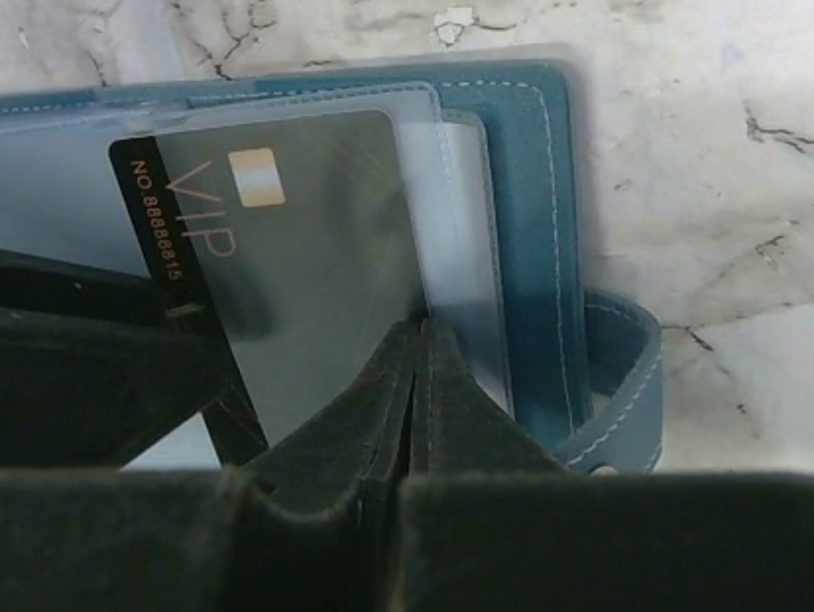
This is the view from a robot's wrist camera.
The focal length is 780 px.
Q: For the next grasp on the card @ (276, 231), shift left or shift right?
A: left
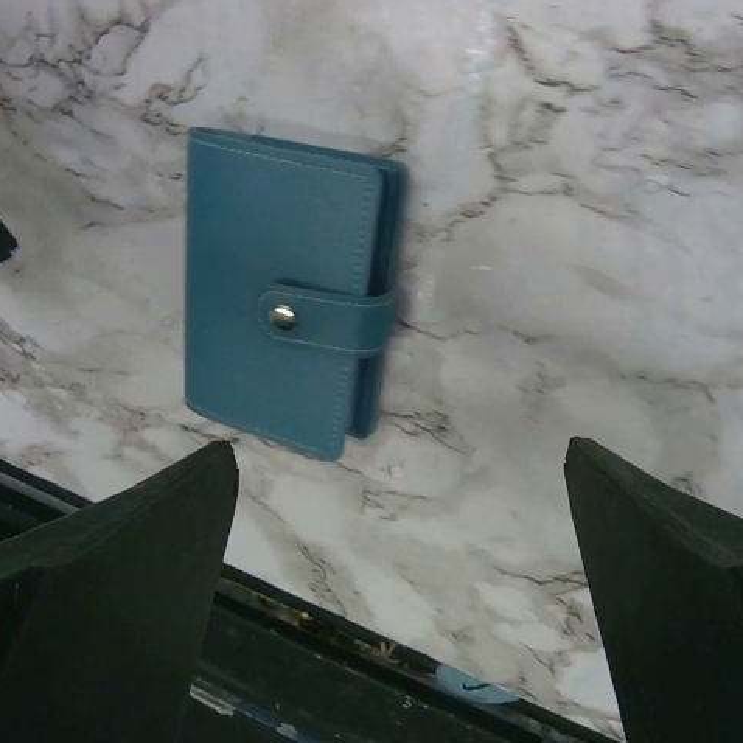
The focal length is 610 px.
Q: For the next grasp on the small blue card holder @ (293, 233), shift left or shift right?
A: left
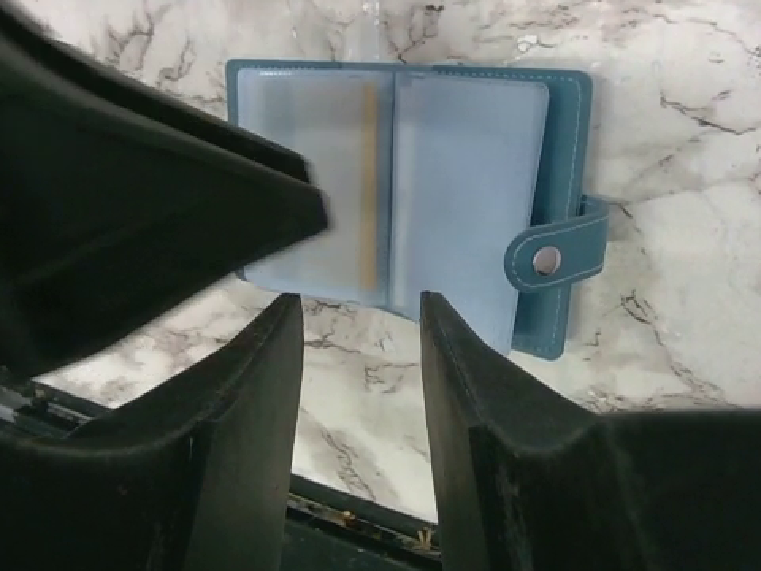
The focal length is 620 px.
Q: For the next grasp on the small blue card holder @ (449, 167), shift left or shift right?
A: right
